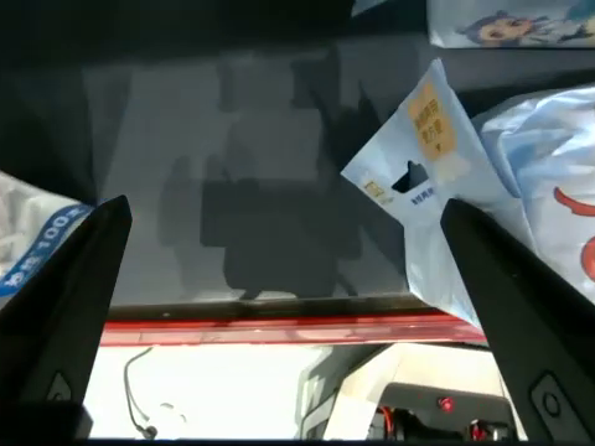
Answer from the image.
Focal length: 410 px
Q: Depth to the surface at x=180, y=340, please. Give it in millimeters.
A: About 206 mm.
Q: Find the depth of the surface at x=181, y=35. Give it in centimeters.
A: About 21.5 cm.
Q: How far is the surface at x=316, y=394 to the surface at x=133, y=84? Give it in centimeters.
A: About 106.1 cm.
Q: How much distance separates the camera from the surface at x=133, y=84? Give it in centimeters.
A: About 21.3 cm.
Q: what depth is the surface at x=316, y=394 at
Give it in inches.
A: About 43.8 in.
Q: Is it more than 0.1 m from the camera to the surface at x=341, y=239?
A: Yes.
